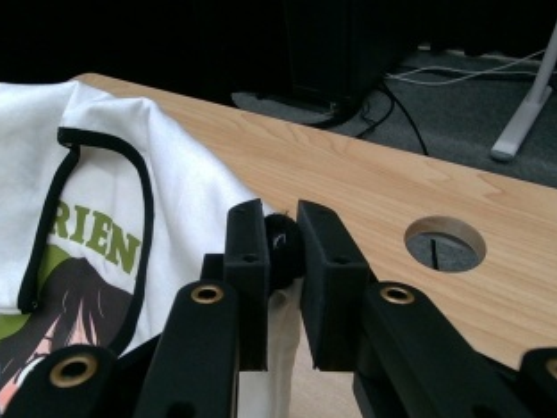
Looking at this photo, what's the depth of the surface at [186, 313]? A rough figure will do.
Somewhere near 6 cm.

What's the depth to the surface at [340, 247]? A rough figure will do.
8 cm from the camera.

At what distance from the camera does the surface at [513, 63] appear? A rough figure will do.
Close to 160 cm.

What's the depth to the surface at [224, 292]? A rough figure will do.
Roughly 7 cm.

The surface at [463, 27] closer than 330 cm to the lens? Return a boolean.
true

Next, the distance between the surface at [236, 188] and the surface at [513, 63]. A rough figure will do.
I get 183 cm.

